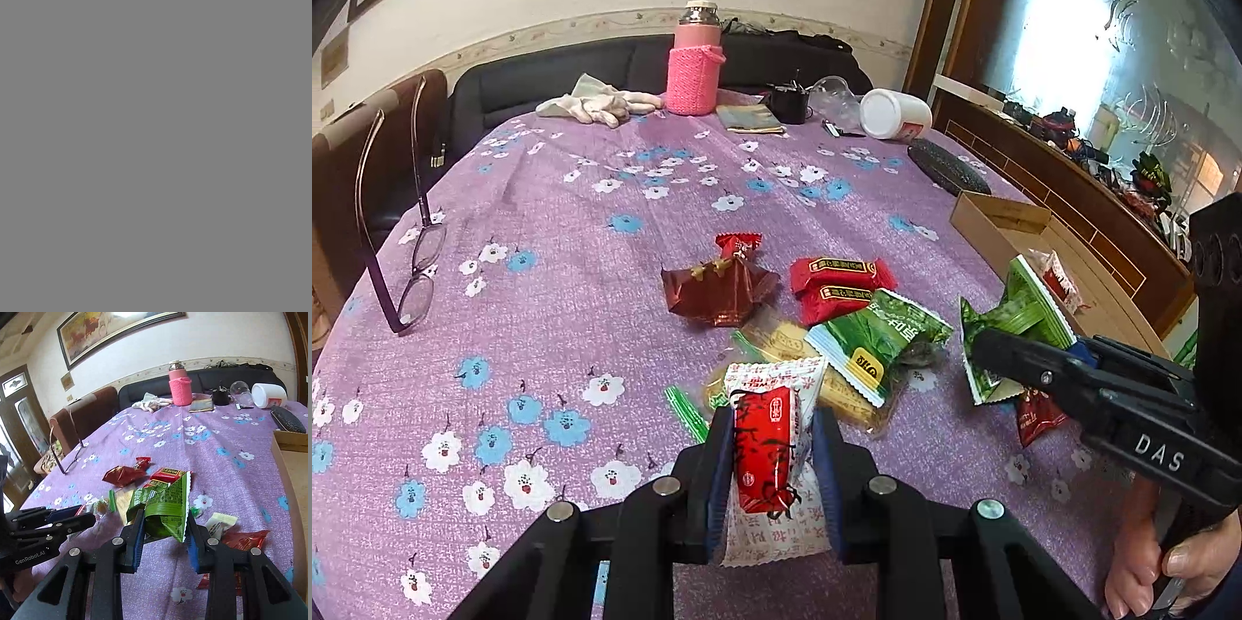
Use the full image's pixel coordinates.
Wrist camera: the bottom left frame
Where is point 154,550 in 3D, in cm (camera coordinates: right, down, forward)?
(-0.1, 9.4, 14.4)

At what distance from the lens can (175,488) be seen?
110 mm

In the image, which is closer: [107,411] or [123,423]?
[123,423]

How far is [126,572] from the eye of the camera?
2.49 inches

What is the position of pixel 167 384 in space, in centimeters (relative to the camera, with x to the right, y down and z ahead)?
(12.7, -86.2, 134.7)

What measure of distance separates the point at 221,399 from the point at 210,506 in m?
0.42

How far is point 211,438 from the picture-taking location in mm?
256

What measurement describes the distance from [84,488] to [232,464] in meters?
0.28

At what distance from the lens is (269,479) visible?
0.536 ft

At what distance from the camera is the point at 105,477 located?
24.3 centimetres

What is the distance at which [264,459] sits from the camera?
0.20 metres

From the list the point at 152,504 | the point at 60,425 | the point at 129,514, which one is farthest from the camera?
the point at 60,425

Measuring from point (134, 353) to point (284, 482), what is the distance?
75.49 inches

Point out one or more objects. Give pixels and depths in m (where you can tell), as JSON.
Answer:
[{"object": "cardboard box", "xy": [307, 444]}, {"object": "green packet", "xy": [170, 501], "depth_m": 0.105}, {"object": "white packet", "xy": [219, 522], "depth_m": 0.131}]

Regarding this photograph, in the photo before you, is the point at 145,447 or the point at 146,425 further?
the point at 146,425

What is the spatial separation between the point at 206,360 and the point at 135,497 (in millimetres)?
1675

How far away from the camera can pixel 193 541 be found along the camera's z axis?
77 millimetres

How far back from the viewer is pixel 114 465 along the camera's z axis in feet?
1.04
